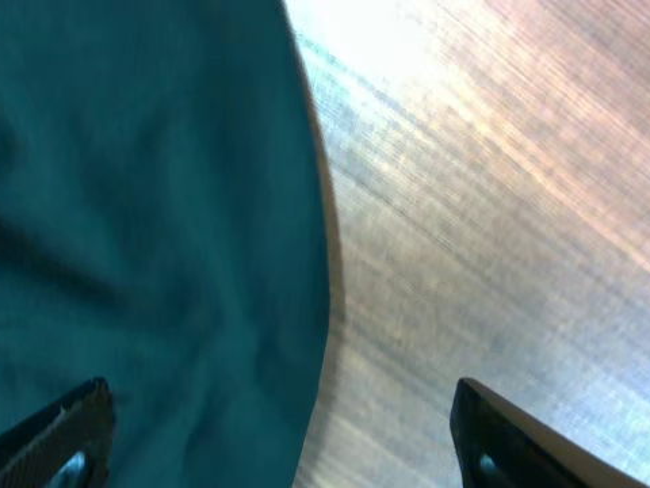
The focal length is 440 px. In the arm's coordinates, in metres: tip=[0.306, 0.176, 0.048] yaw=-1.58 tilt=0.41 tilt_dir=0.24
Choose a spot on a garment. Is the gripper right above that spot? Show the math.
Garment: pixel (88, 221)
Where the gripper would land: (302, 329)
Offset right in the image: about -0.078 m
Offset up in the image: about 0.038 m
Image right, in the arm's axes = (cos(yaw), sin(yaw)) = (cos(-1.58), sin(-1.58)) = (-0.009, -1.000)
Image up, in the arm's axes = (-sin(yaw), cos(yaw)) = (1.000, -0.009)
Move = offset right * image right + offset up * image up = -0.078 * (-0.009, -1.000) + 0.038 * (1.000, -0.009) = (0.039, 0.078) m
New position = tip + move = (0.306, 0.176) + (0.039, 0.078) = (0.345, 0.254) m
Distance to move = sqrt(0.039^2 + 0.078^2) = 0.087 m
Lined up (within 0.02 m)? 0.087 >= 0.02, so no
